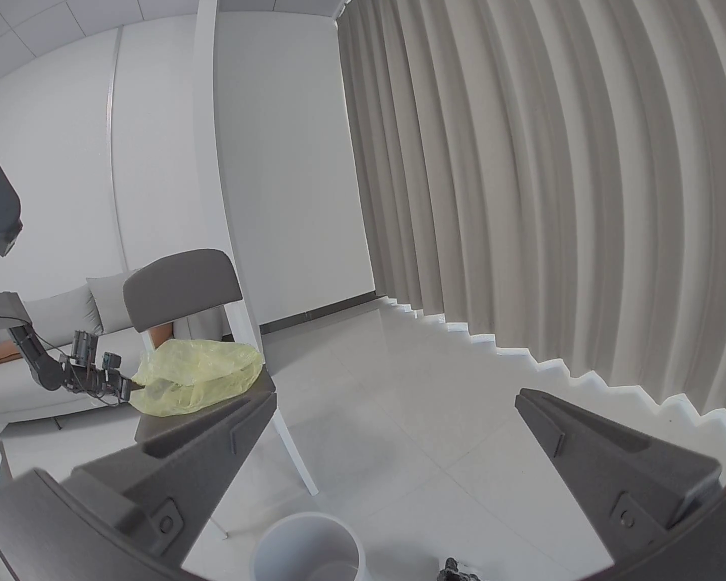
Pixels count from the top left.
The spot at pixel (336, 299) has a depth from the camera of 2.42 meters.
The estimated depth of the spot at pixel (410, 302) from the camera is 2.06 meters.
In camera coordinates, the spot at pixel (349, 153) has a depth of 2.19 meters.
